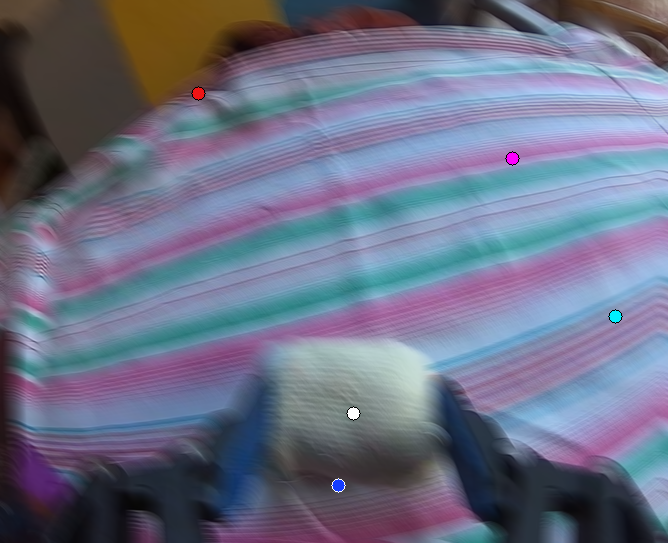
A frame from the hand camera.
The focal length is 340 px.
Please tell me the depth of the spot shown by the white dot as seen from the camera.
4.0 inches
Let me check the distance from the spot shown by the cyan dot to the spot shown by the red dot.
16.3 inches
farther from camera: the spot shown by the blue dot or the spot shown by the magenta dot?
the spot shown by the magenta dot
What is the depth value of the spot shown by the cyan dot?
5.1 inches
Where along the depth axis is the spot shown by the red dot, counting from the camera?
12.3 inches
